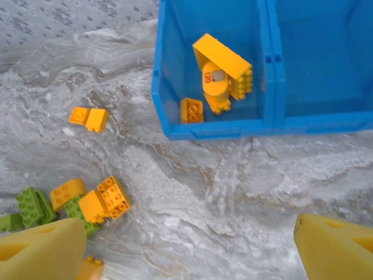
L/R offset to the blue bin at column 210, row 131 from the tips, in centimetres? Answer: right: 3.2 centimetres
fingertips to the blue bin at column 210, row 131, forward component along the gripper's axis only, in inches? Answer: 9.1 inches
